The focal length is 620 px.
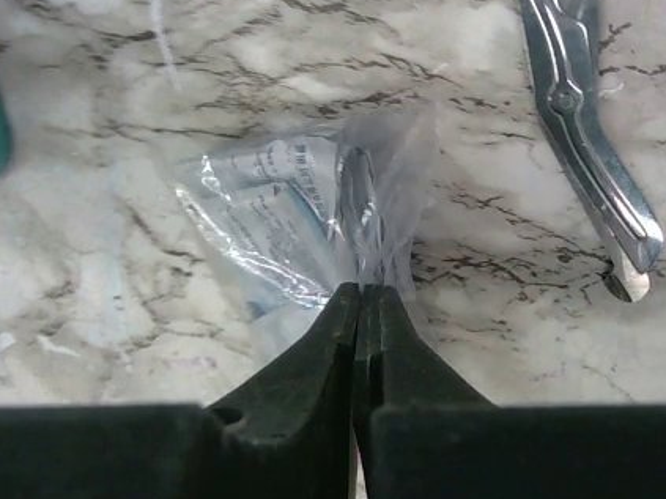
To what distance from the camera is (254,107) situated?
0.17 m

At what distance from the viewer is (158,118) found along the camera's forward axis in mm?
181

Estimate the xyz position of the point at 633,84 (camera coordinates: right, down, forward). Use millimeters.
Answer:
(68, -37, 132)

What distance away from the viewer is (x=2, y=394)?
0.887 feet

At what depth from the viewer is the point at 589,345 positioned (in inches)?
6.53

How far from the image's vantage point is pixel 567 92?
5.34 inches

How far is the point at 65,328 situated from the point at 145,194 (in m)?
0.07

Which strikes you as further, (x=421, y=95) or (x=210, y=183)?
(x=210, y=183)

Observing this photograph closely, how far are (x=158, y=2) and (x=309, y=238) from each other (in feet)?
0.24

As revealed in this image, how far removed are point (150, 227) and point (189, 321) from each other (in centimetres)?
3.5

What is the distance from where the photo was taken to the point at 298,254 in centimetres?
17.7

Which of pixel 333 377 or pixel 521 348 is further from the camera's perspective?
pixel 521 348

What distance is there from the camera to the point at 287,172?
16.7cm

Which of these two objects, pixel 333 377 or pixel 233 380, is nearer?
pixel 333 377

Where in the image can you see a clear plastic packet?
(273, 218)

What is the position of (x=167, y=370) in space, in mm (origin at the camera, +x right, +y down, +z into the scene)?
(-58, 43, 229)

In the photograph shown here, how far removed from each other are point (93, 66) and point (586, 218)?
0.14 meters

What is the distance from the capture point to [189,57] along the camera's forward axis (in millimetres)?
169
